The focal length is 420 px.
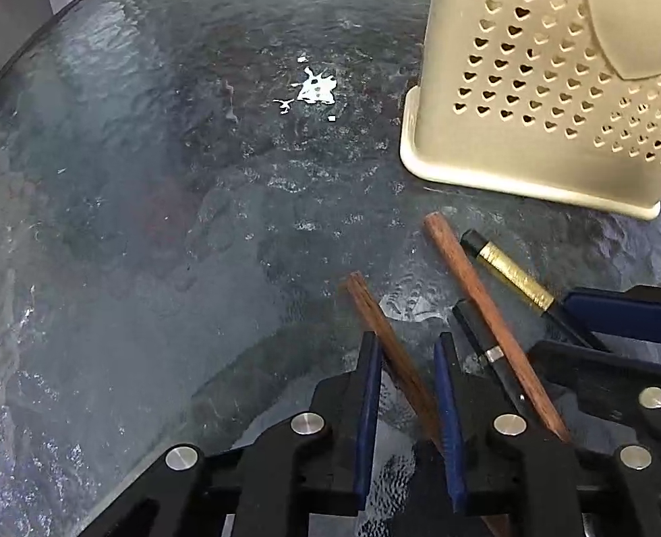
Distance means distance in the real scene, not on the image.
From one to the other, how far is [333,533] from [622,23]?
6.89 inches

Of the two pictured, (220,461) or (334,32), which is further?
(334,32)

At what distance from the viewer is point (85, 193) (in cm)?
16.5

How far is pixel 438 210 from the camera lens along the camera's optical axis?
16.1cm

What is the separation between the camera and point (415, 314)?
140 millimetres

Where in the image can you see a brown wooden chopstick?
(378, 320)

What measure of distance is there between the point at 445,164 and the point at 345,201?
0.143 feet

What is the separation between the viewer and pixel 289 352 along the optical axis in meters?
0.13

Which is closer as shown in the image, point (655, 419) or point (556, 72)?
point (655, 419)

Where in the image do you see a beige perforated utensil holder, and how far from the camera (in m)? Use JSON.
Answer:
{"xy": [628, 25], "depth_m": 0.082}

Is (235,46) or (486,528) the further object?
(235,46)

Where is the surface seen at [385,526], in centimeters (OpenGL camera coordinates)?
(1.3, -7.8, -10.8)

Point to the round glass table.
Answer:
(137, 208)

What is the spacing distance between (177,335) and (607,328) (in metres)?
0.14

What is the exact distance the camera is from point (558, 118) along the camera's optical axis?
125 mm

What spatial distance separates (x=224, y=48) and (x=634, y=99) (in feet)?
0.70

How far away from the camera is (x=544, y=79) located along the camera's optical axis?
0.11m

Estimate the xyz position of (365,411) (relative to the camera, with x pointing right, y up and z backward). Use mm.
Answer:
(7, -31, -86)

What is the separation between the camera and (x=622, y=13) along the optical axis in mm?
80

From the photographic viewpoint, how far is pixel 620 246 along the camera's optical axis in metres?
0.15
